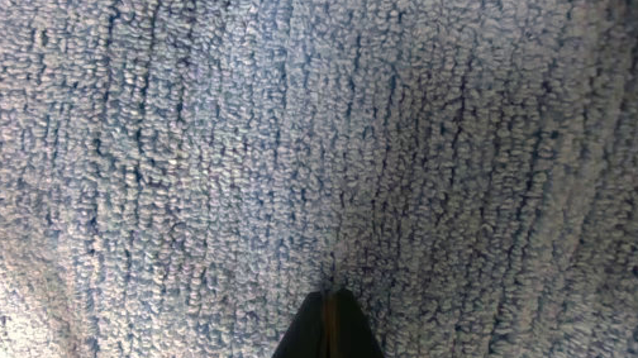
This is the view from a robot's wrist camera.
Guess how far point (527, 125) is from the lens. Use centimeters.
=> 8.3 centimeters.
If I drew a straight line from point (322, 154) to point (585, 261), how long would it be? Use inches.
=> 2.4 inches.
